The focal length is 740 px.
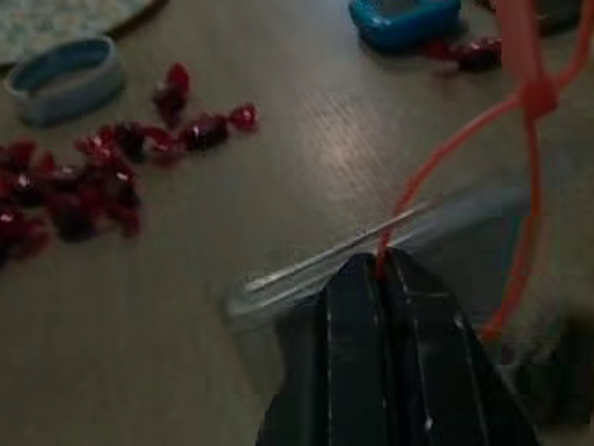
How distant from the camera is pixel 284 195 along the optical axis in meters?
0.350

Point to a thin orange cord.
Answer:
[533, 93]

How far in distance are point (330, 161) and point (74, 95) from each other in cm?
20.1

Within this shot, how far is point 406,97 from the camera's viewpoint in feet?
1.274

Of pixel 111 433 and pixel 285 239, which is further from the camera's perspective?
pixel 285 239

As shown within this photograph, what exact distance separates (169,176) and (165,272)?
0.253ft

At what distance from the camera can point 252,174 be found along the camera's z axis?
1.216 ft

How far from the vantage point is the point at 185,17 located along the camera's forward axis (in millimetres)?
567

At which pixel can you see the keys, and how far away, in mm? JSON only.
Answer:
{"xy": [567, 369], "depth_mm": 233}

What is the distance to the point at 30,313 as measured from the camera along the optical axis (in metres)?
0.333

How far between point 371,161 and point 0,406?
0.188m

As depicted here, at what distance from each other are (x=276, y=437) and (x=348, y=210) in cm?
25.5

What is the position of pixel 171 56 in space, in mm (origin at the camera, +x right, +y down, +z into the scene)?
(-87, -115, 515)

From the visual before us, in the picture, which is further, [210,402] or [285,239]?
[285,239]

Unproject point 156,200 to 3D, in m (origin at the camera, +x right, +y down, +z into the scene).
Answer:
(-0.070, -0.011, 0.377)

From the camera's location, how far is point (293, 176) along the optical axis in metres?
0.359

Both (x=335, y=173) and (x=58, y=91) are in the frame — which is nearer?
(x=335, y=173)

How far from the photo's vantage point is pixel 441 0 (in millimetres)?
427

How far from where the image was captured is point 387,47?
43.4cm
